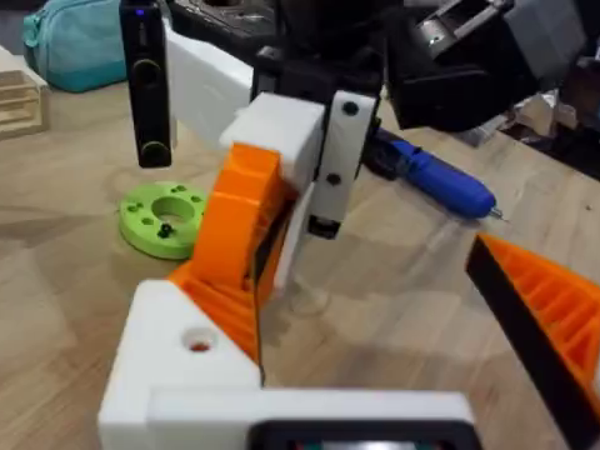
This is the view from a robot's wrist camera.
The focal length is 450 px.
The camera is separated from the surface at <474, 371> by 15 inches.
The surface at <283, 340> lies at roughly 14 inches from the camera.
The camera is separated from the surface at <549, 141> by 64 inches.
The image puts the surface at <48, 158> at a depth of 17 inches.
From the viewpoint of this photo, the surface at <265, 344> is 13 inches away.
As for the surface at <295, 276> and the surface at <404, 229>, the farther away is the surface at <404, 229>.
